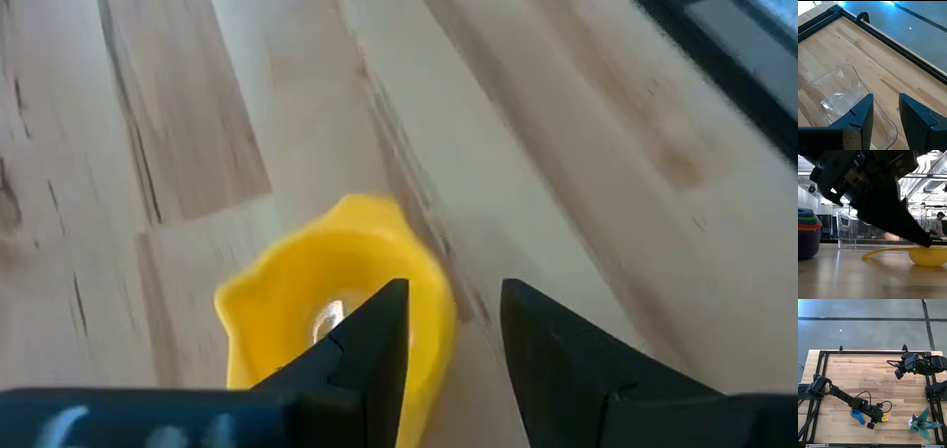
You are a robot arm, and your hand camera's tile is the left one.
**Question:** dist the spot at pixel (542, 182) to the yellow cup near (334, 291)?
(a) 0.020 m
(b) 0.051 m
(c) 0.032 m
(d) 0.082 m
**Answer:** d

**Question:** What's the distance between the spot at pixel (560, 10) and the spot at pixel (427, 122)?
(a) 0.138 m
(b) 0.290 m
(c) 0.200 m
(d) 0.096 m
**Answer:** d

**Question:** Tell me which of the spot at pixel (361, 135) and the yellow cup near (334, 291) is more distant from the lens.
(a) the spot at pixel (361, 135)
(b) the yellow cup near (334, 291)
**Answer:** a

**Question:** Please verify whether the lens is less than 0.3 m from the spot at pixel (13, 205).
(a) No
(b) Yes
**Answer:** b

**Question:** How much extra distance from the camera does the spot at pixel (560, 10) have compared with the spot at pixel (598, 106)?
(a) 0.041 m
(b) 0.029 m
(c) 0.058 m
**Answer:** b

